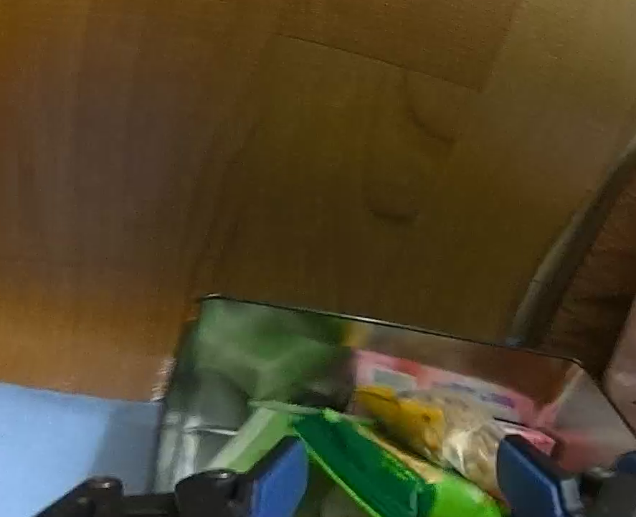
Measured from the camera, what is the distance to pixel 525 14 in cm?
20.3

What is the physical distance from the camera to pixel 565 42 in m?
0.209

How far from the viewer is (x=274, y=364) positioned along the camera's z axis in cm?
23.6

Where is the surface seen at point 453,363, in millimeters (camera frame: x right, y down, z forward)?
(66, 51, 251)

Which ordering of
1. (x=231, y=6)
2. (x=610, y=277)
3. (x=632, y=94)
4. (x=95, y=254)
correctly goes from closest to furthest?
(x=231, y=6) < (x=632, y=94) < (x=95, y=254) < (x=610, y=277)

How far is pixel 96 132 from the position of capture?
0.224 m

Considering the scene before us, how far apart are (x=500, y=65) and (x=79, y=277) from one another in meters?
0.230

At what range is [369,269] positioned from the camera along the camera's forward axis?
281 millimetres

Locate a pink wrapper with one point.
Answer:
(469, 386)

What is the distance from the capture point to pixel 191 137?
230 mm

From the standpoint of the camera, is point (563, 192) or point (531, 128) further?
point (563, 192)

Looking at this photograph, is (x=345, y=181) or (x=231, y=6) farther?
(x=345, y=181)

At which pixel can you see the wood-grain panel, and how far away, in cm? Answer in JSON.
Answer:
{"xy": [254, 82], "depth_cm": 21.8}

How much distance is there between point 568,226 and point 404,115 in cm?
13.1

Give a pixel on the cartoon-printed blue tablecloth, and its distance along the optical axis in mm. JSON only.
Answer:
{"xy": [3, 440], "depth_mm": 213}

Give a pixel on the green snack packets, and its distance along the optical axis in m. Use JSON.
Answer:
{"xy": [397, 476], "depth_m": 0.164}

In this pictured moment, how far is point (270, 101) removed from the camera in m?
0.223

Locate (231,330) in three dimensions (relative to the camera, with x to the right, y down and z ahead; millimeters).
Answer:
(-38, 30, 228)

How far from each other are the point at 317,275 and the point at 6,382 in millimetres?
181

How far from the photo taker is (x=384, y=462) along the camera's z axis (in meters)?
0.170

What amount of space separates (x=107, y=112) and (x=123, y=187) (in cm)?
3.8

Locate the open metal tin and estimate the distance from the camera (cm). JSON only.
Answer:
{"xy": [548, 365], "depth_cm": 25.7}
